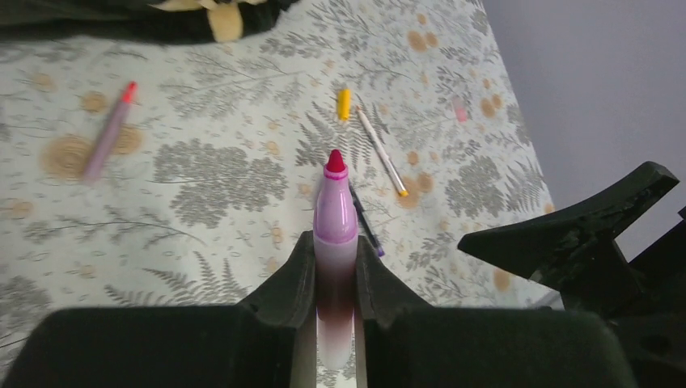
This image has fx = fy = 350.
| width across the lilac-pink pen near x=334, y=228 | 1.4 centimeters |
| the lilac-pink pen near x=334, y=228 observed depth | 10.9 centimeters |
